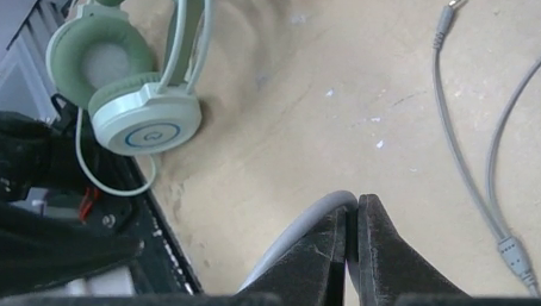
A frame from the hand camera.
- the point at column 206, row 102 minus the point at column 458, row 37 depth (millimetres): 169
- the point at column 415, row 135 camera range (millimetres): 403
- distance the point at column 415, row 135 to the point at column 206, row 102 (millimetres): 242
- camera range to the point at column 159, row 92 (millimetres): 480
